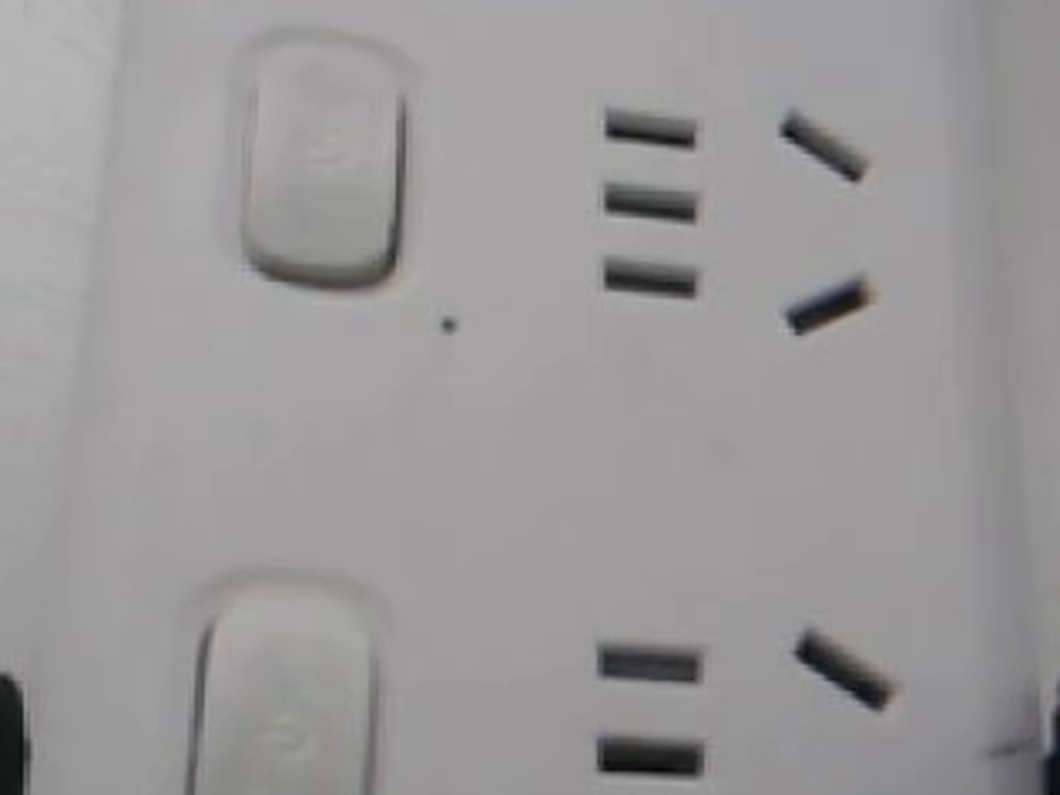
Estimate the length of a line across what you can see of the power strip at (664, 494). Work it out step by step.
Physical size: about 7.0 cm
Endpoints: (65, 494), (1018, 494)
Apparent size = 1018 - 65 = 953 px
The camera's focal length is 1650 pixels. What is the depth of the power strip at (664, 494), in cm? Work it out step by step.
Distance from the camera = focal length * physical size / apparent size = 1650 * 7.0 / 953 = 12.1 cm
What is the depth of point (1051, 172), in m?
0.166
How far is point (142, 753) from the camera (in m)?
0.107
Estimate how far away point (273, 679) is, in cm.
10.9
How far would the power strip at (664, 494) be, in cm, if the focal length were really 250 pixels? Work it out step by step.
Distance from the camera = focal length * physical size / apparent size = 250 * 7.0 / 953 = 1.8 cm
